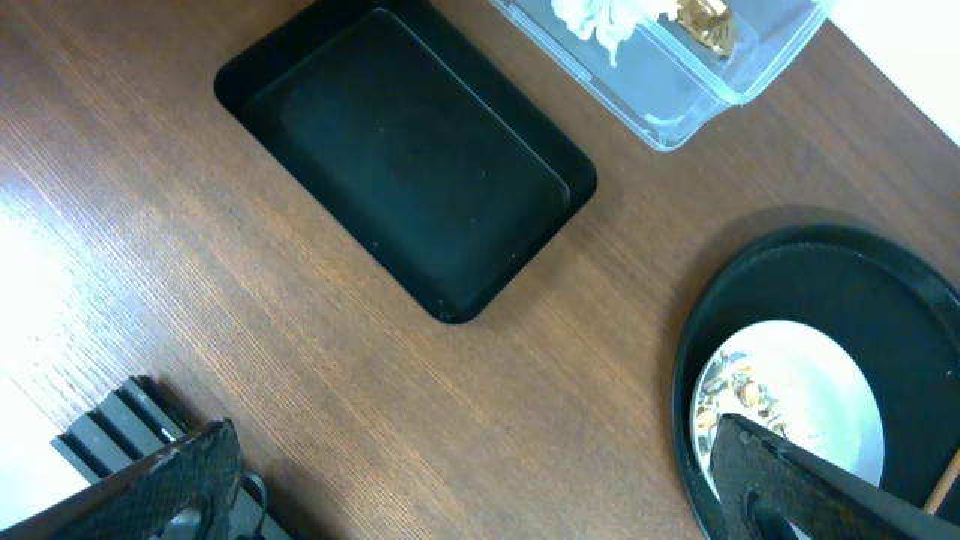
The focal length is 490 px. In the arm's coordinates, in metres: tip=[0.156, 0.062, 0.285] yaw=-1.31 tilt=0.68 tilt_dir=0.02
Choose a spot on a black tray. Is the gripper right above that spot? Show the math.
Black tray: pixel (392, 119)
Spot straight below the gripper: (407, 388)
Error right in the picture ≈ -0.023 m
Error up in the picture ≈ 0.230 m
Picture right, in the arm's axes = (cos(yaw), sin(yaw)) = (cos(-1.31), sin(-1.31)) = (0.258, -0.966)
Picture up, in the arm's axes = (-sin(yaw), cos(yaw)) = (0.966, 0.258)
Move = error right × picture right + error up × picture up = -0.023 × (0.258, -0.966) + 0.230 × (0.966, 0.258) = (0.216, 0.082) m
New position = tip + move = (0.156, 0.062) + (0.216, 0.082) = (0.372, 0.144) m
Length of the move = √(0.216² + 0.082²) = 0.231 m
Lined up (within 0.02 m)? 0.231 ≥ 0.02, so no
